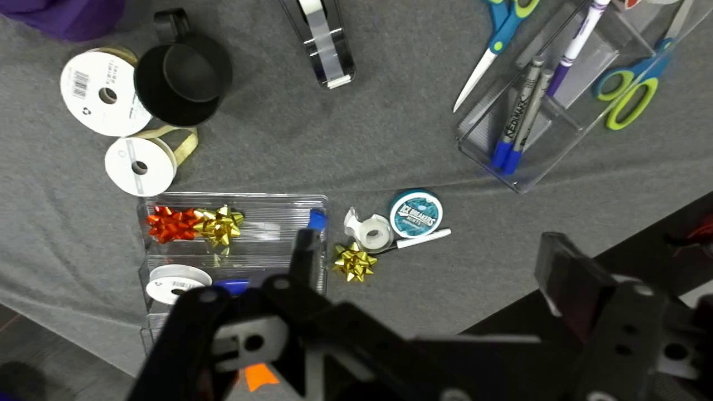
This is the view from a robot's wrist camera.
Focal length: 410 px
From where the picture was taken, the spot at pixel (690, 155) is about 61.4 cm away.
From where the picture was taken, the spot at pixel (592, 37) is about 50.4 cm away.
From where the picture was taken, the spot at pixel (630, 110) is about 56.4 cm away.
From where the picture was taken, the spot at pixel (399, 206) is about 59.4 cm away.
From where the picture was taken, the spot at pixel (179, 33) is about 40.6 cm away.
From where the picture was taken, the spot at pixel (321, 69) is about 44.9 cm away.
